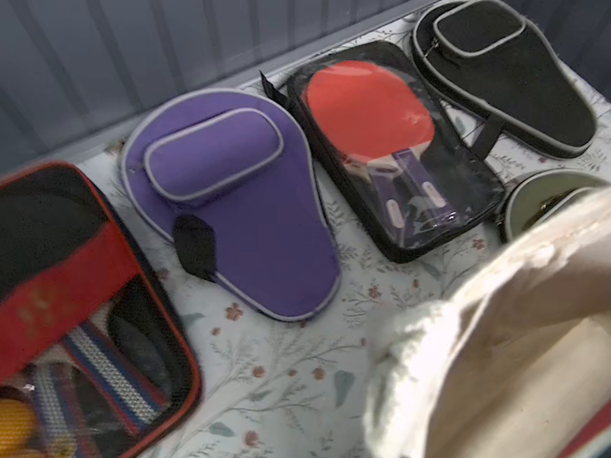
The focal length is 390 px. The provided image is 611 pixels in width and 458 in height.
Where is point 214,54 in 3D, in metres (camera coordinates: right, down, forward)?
(-0.108, -0.199, 0.516)

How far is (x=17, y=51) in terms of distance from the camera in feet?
1.327

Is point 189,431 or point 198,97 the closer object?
point 189,431

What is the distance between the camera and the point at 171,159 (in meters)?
0.437

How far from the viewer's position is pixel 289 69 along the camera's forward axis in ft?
1.795

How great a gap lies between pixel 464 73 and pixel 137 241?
0.440 m

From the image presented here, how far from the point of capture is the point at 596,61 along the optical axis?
0.578 metres

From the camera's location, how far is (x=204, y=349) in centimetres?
37.4

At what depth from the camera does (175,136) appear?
1.473 feet

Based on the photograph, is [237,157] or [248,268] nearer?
[248,268]

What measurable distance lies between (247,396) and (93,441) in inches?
4.63

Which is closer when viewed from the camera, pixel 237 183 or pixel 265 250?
pixel 265 250

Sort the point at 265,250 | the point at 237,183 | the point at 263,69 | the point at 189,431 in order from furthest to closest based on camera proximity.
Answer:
1. the point at 263,69
2. the point at 237,183
3. the point at 265,250
4. the point at 189,431

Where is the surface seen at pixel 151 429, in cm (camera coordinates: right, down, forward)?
(-11.8, 14.8, 31.4)

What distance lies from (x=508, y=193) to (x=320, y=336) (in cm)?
28.3

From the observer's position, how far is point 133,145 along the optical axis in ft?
1.455

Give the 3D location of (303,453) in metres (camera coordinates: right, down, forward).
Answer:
(0.000, 0.183, 0.332)

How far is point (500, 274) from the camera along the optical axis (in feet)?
0.358

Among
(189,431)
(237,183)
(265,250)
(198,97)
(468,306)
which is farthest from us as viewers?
(198,97)

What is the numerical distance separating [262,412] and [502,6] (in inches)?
23.81

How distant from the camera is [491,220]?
44.1 centimetres

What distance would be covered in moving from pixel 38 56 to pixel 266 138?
219mm

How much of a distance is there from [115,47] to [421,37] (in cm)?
37.5
